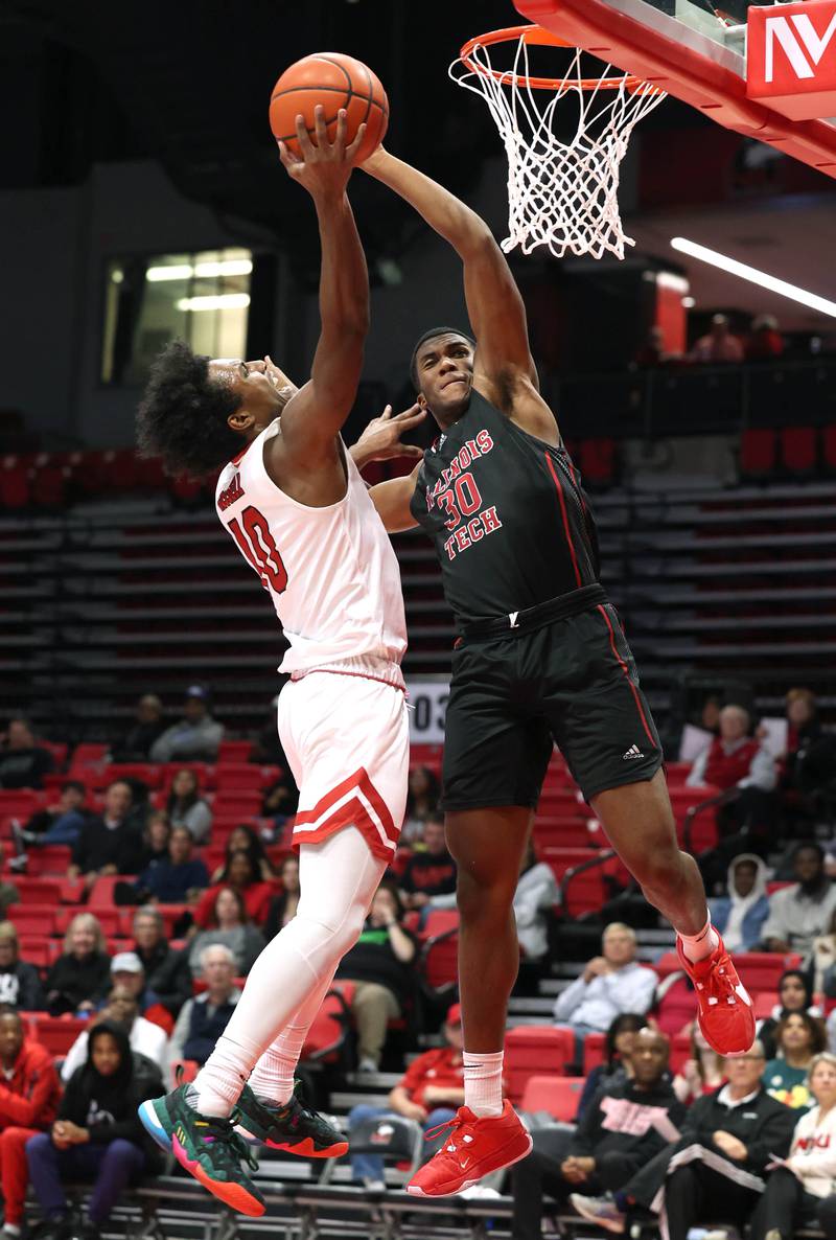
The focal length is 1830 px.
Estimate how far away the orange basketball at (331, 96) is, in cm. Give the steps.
Edge pixels: (268, 109), (389, 109)
Actual size ≈ 27.2 cm
Size in pixels = 389 - 268 = 121 px
Depth = focal length * actual size / size in pixels = 1830 * 27.2 / 121 = 411.4 cm
